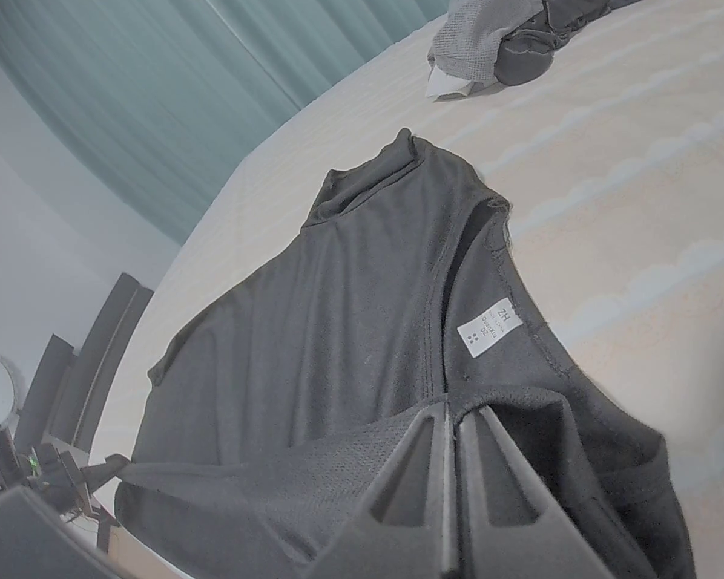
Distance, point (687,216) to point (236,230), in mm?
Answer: 702 mm.
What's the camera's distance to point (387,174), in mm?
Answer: 309 mm.
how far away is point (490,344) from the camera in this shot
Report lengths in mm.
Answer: 150 mm.
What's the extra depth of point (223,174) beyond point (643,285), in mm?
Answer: 1811 mm.
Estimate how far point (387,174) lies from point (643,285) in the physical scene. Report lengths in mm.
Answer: 257 mm.
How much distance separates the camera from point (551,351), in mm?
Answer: 125 mm.
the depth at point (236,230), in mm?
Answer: 651 mm.
